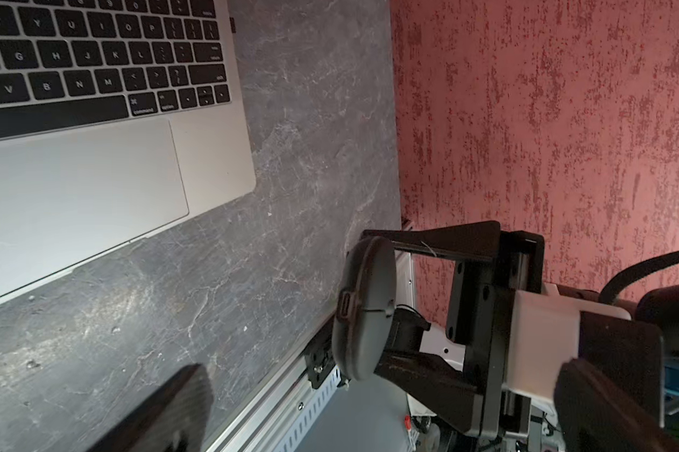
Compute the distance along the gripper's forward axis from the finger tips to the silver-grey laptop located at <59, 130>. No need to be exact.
The along-axis distance from the fingertips to the silver-grey laptop located at <59, 130> works out to 17 centimetres.
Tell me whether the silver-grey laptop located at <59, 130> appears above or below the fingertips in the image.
The silver-grey laptop located at <59, 130> appears above the fingertips in the image.
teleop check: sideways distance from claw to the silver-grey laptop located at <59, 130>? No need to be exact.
The sideways correction needed to align the end effector with the silver-grey laptop located at <59, 130> is 22 centimetres left.
